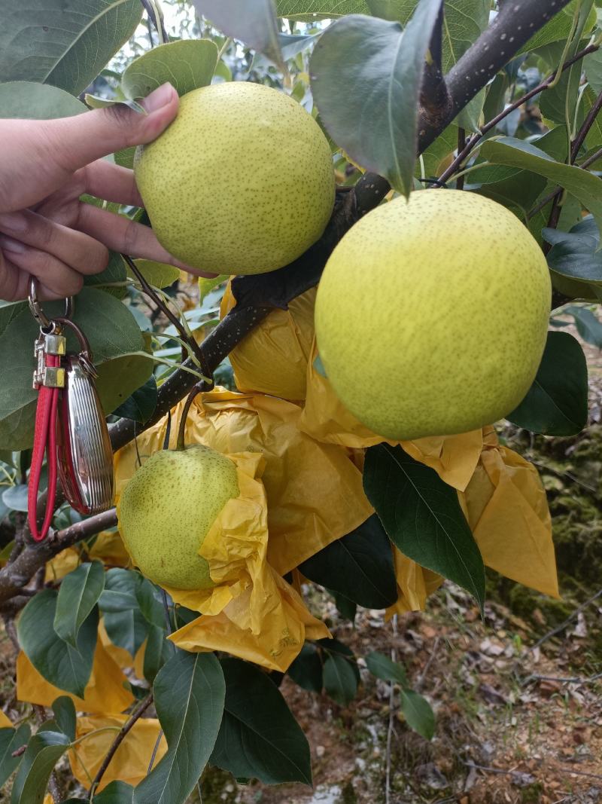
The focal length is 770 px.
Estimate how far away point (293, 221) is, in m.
0.305
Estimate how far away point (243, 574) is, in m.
0.382
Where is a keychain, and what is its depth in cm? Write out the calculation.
Pixel: (68, 422)
Opposite edges: (32, 277), (75, 508)
Apparent size = √((75 − 32)² + (508 − 277)²) = 235 px
True size ≈ 10.3 cm
Depth = focal length × true size / apparent size = 770 × 10.3 / 235 = 33.7 cm
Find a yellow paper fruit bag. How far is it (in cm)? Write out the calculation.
Pixel: (244, 585)
Opposite edges: (228, 456), (253, 660)
Apparent size = √((253 − 228)² + (660 − 456)²) = 206 px
True size ≈ 10.2 cm
Depth = focal length × true size / apparent size = 770 × 10.2 / 206 = 38.1 cm
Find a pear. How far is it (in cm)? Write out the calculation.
Pixel: (433, 315)
Opposite edges: (378, 433), (486, 200)
Apparent size = √((486 − 378)² + (433 − 200)²) = 257 px
True size ≈ 8.7 cm
Depth = focal length × true size / apparent size = 770 × 8.7 / 257 = 26.1 cm
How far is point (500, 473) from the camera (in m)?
0.425
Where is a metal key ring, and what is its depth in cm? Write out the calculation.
Pixel: (38, 309)
Opposite edges: (28, 293), (70, 317)
Apparent size = √((70 − 28)² + (317 − 293)²) = 48 px
True size ≈ 2.2 cm
Depth = focal length × true size / apparent size = 770 × 2.2 / 48 = 35.3 cm
